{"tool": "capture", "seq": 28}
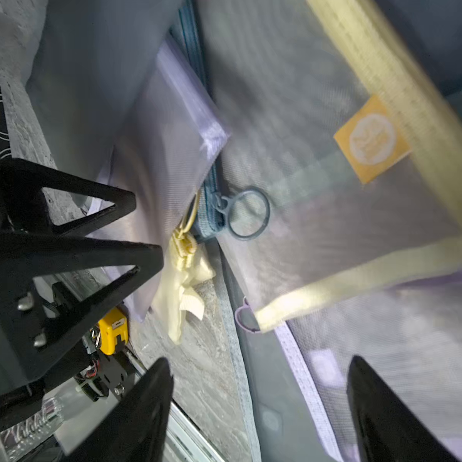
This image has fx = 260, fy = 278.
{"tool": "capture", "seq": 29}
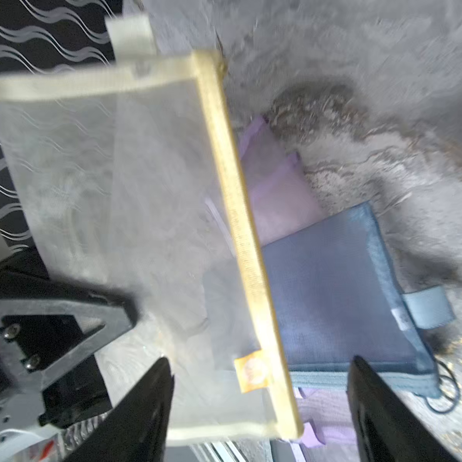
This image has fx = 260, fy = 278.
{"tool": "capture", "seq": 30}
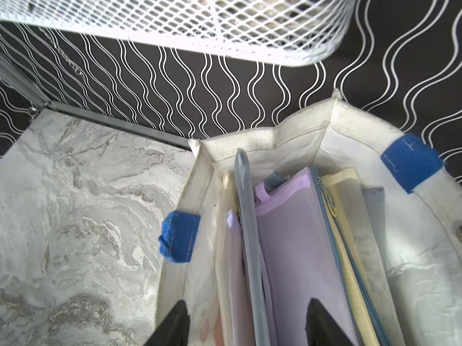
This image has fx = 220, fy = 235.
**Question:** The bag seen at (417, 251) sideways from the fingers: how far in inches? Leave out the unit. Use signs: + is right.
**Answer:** +5.7

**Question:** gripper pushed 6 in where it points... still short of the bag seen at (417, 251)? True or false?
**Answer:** false

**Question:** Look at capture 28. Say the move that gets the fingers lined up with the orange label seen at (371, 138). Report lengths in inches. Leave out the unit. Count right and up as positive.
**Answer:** +1.7, +2.8

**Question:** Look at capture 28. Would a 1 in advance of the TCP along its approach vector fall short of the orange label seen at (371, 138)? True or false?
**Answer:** true

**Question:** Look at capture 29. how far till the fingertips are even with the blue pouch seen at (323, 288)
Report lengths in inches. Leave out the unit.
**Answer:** 4.7

